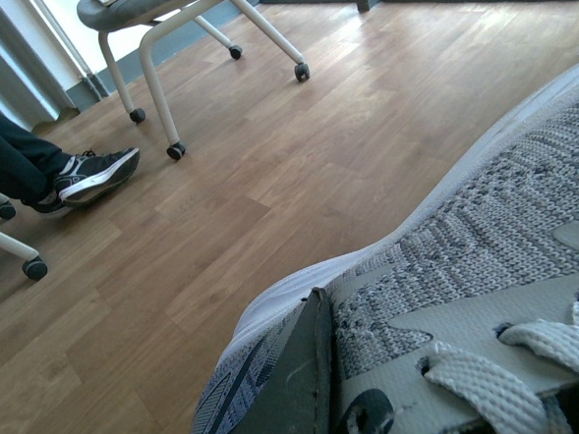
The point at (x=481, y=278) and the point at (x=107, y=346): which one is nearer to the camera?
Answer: the point at (x=481, y=278)
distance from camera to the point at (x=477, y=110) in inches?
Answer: 36.0 inches
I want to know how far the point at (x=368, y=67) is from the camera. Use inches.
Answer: 48.9 inches
